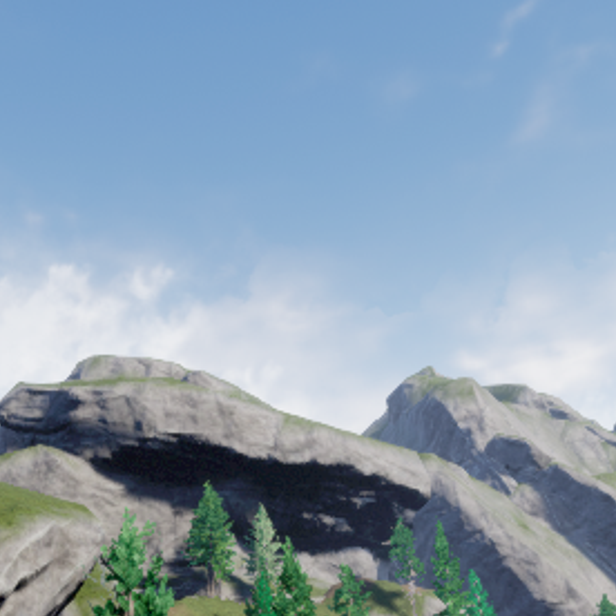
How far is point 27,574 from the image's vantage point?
38.3 m

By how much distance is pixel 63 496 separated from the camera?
75.3 meters

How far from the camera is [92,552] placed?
46.2 metres

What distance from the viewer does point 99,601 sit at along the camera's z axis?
52.6m

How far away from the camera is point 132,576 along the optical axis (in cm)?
821

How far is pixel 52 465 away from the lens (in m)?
76.1

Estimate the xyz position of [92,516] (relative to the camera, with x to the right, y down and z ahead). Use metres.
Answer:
(-15.73, 15.49, 49.52)

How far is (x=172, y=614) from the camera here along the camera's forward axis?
210ft

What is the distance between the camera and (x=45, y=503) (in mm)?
48246

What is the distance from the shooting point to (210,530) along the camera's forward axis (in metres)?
74.7
